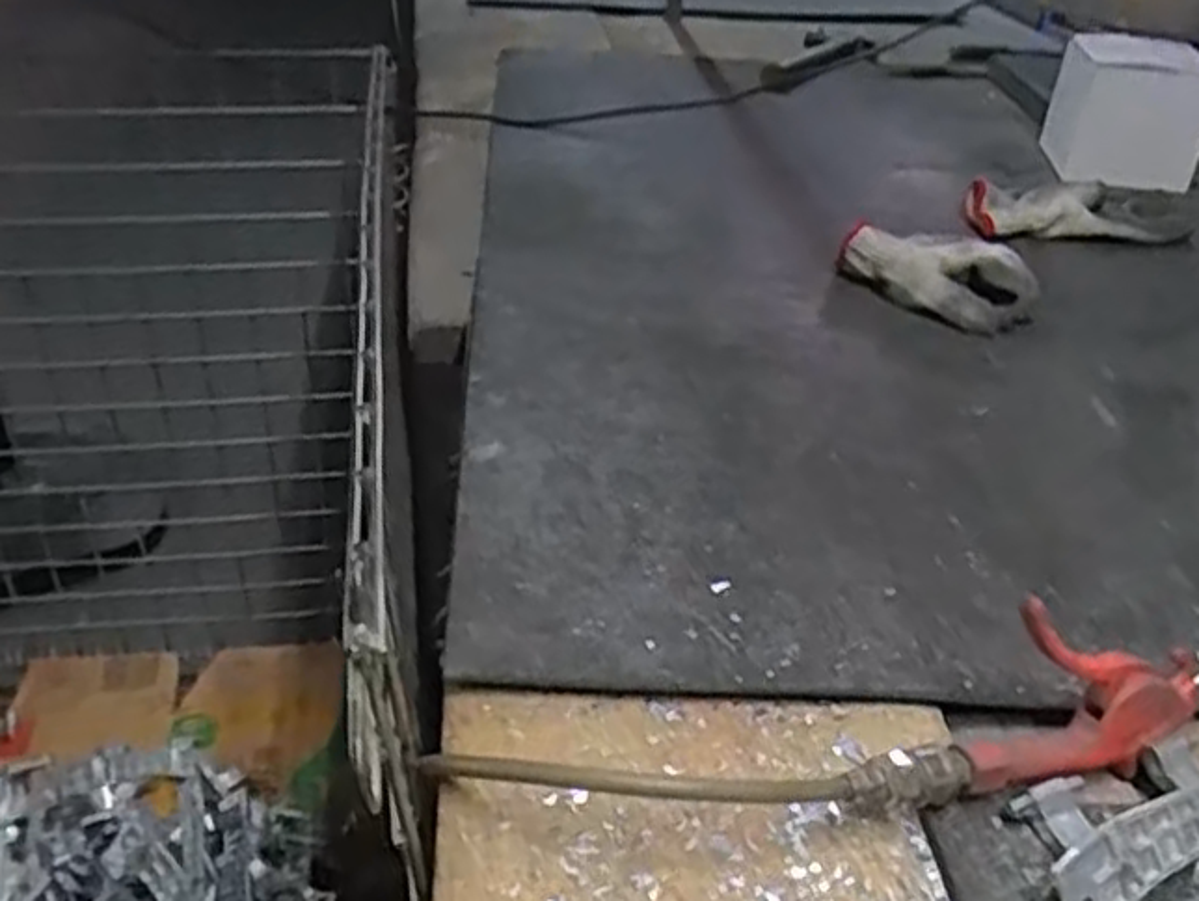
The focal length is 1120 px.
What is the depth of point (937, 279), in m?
0.871
